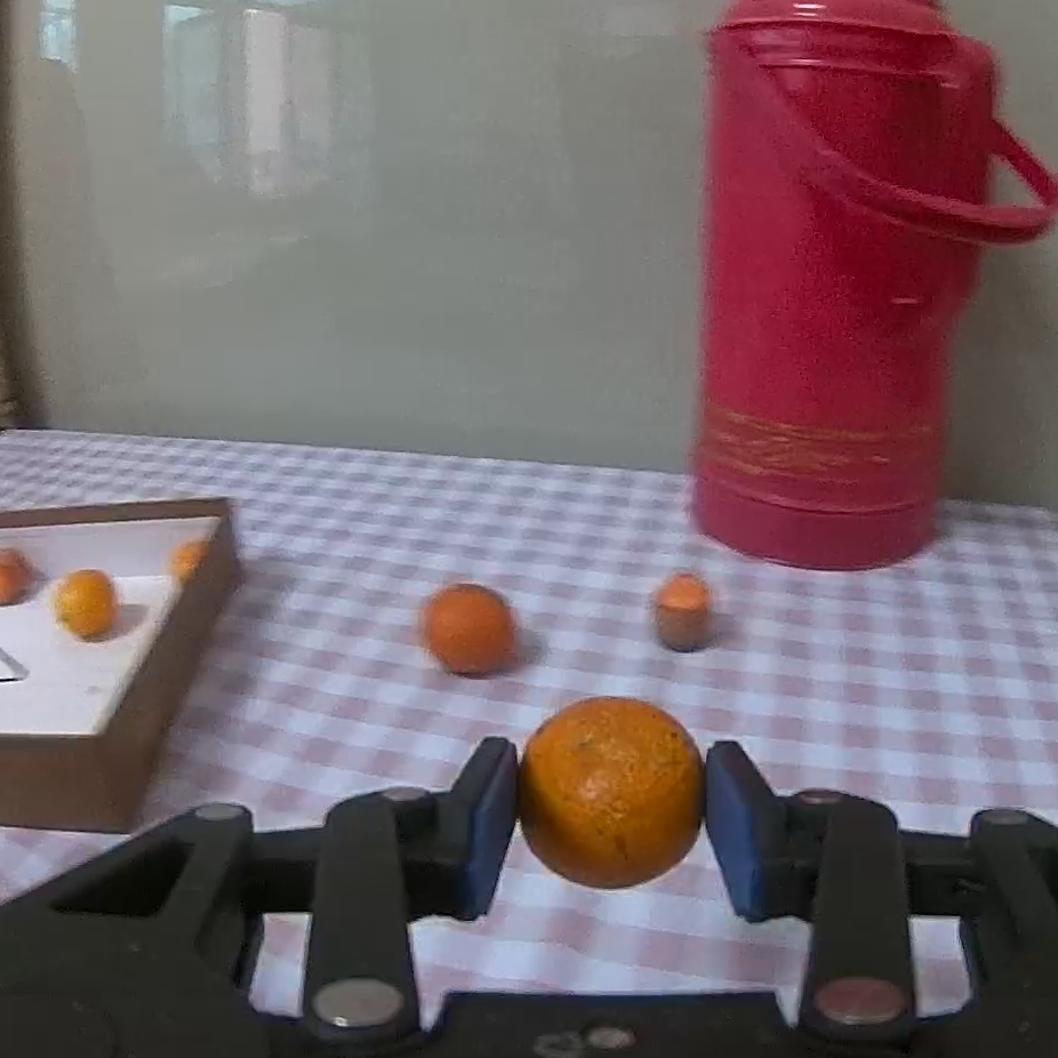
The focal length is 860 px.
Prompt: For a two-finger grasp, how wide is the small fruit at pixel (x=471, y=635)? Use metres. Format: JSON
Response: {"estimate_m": 0.041}

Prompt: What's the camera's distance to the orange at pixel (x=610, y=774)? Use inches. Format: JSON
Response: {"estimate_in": 5.1}

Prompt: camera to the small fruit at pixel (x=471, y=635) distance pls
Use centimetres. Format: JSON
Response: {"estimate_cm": 35.6}

